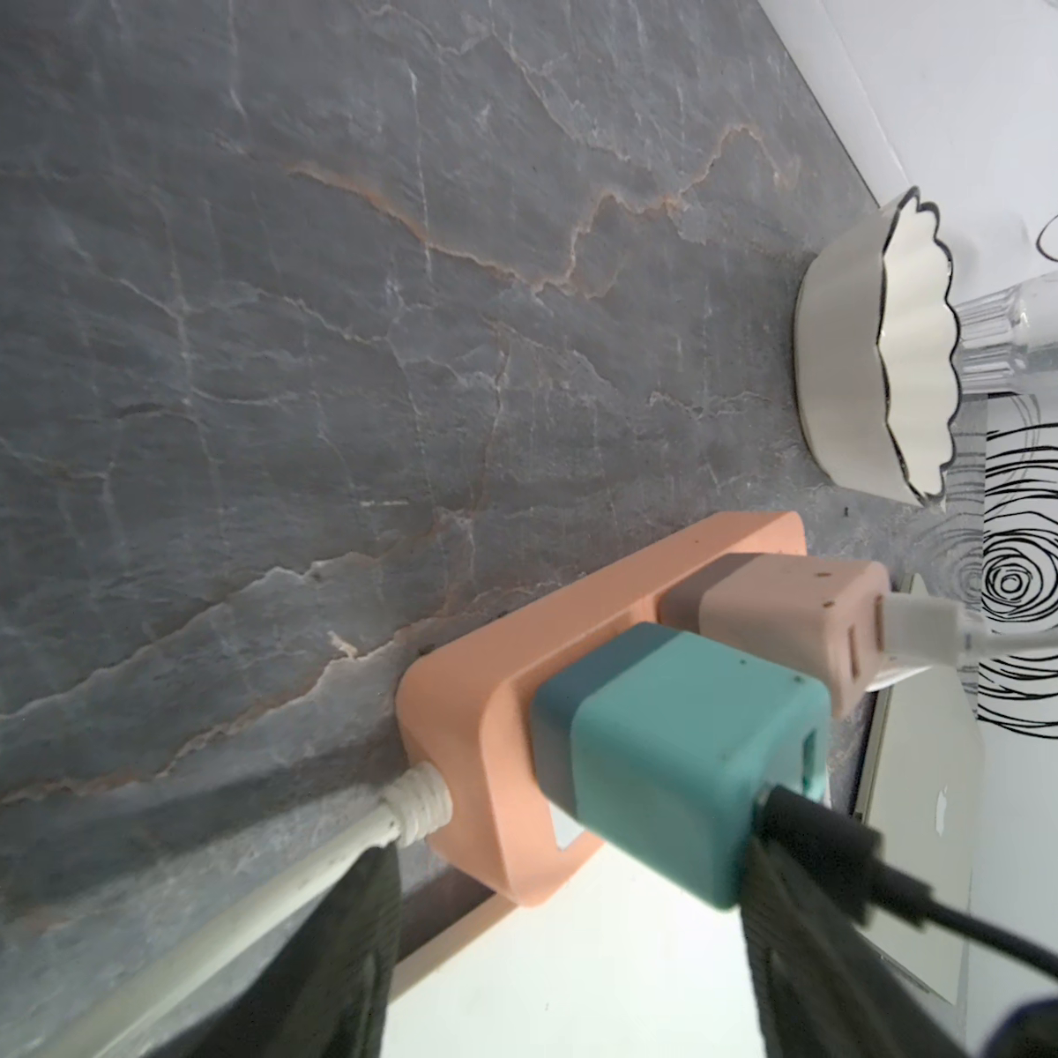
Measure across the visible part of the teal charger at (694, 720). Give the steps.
True span ≈ 4.2 cm
Edge pixels: (617, 845), (738, 651)
Span in the image = √((738 − 617)² + (845 − 651)²) = 229 px
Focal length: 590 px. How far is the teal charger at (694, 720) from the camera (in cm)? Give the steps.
Depth = focal length × true span / span in the image = 590 × 4.2 / 229 = 10.8 cm
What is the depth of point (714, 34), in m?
0.233
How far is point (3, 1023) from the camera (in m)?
0.089
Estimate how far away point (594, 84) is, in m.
0.183
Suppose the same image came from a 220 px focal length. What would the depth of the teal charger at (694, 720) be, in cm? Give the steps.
Depth = focal length × true span / span in the image = 220 × 4.2 / 229 = 4.0 cm
